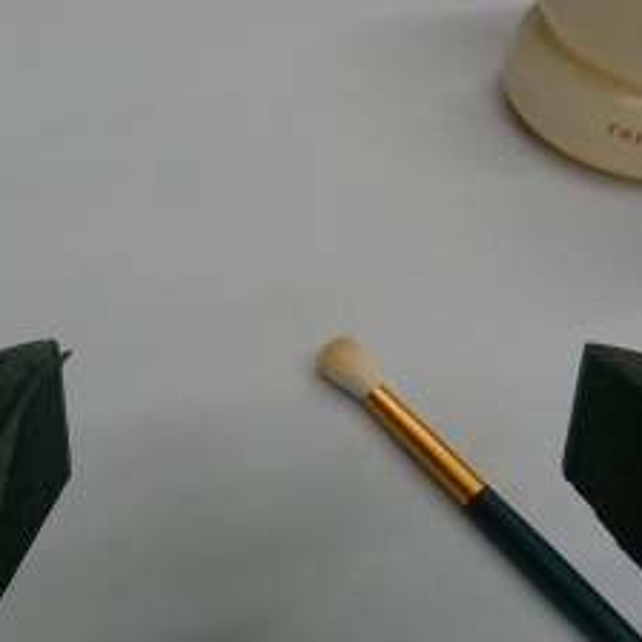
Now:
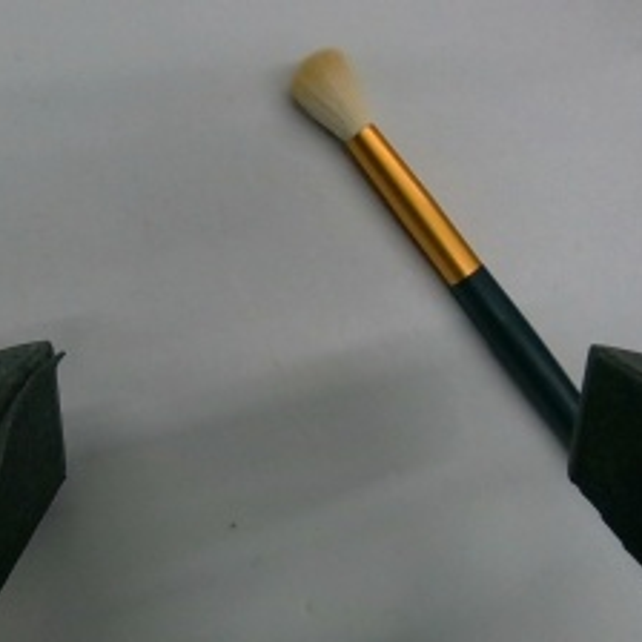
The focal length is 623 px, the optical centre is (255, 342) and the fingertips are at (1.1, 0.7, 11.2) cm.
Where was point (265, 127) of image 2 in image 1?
[297, 393]
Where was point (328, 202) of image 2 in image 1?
[352, 446]
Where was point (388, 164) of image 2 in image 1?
[398, 414]
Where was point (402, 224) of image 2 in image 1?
[418, 460]
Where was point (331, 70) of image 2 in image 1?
[343, 348]
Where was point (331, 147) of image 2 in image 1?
[352, 405]
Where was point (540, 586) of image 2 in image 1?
out of view
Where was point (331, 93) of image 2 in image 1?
[346, 364]
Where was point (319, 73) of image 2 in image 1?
[335, 351]
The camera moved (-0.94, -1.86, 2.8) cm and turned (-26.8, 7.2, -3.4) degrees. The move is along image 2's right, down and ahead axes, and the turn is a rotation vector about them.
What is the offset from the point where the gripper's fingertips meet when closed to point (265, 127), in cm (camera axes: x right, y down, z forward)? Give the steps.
Same point in image 1: (297, 393)
Lens distortion: small
Without the rotation = (297, 393) rotated by (26.8, -7.2, 3.4) degrees = (223, 89)
Parallax in x = 223 - 265 = -42 px
Pixels from centre = 223 - 255 = -32 px
Depth = (focal length * move right - pixels from centre * move ahead) / parallax = (623 * (-0.94) - (-32) * 2.8) / (-42) = (-585.62 - (-89.6)) / (-42) = -496.02 / (-42) = 11.8 cm
Right of the camera = (x - centre x) * depth / focal length = (265 - 255) * 11.8 / 623 = 0.2 cm
Down from the camera = (y - centre y) * depth / focal length = (127 - 342) * 11.8 / 623 = -4.1 cm
From the fingertips = (right, down, depth) - fingertips = (0.2, -4.1, 11.8) - (1.1, 0.7, 11.2) = (-0.9, -4.8, 0.6) cm
Between the fingers? no
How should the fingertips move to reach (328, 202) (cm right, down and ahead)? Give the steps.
Same point in image 1: (352, 446)
Lens distortion: small
Without the rotation = (352, 446) rotated by (26.8, -7.2, 3.4) degrees = (276, 151)
Parallax in x = 276 - 328 = -52 px
Pixels from centre = 276 - 255 = 21 px
Depth = (focal length * move right - pixels from centre * move ahead) / parallax = (623 * (-0.94) - 21 * 2.8) / (-52) = (-585.62 - 58.8) / (-52) = -644.42 / (-52) = 12.4 cm
Right of the camera = (x - centre x) * depth / focal length = (328 - 255) * 12.4 / 623 = 1.5 cm
Down from the camera = (y - centre y) * depth / focal length = (202 - 342) * 12.4 / 623 = -2.8 cm
From the fingertips = (right, down, depth) - fingertips = (1.5, -2.8, 12.4) - (1.1, 0.7, 11.2) = (0.4, -3.5, 1.2) cm
Between the fingers? no
